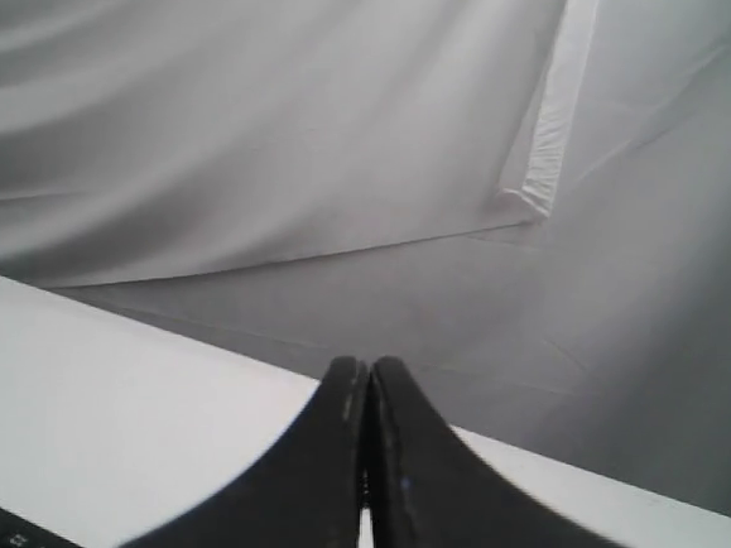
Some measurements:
| point 312,131 distance from viewpoint | 102.9 centimeters. |
| depth reading for point 370,447 | 10.3 centimeters. |
| point 361,195 distance from lens | 103.6 centimeters. |
